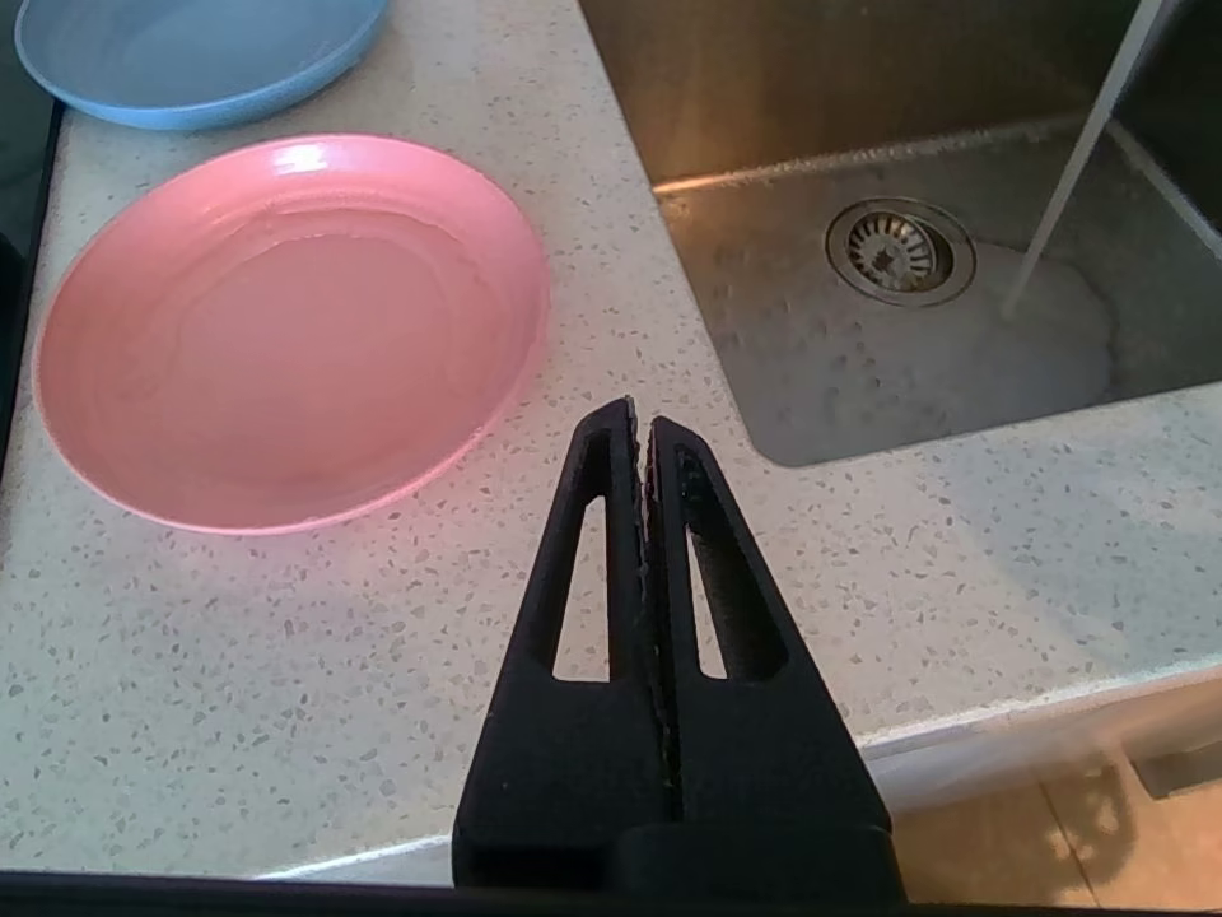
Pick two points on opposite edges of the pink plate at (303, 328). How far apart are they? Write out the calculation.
Actual size ≈ 20.7 cm
Edge pixels: (58, 451), (524, 218)
Size in pixels = sqrt((524 - 58)^2 + (451 - 218)^2) = 521 px
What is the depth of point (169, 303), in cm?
37.3
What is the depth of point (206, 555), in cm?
30.3
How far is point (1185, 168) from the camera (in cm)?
67.3
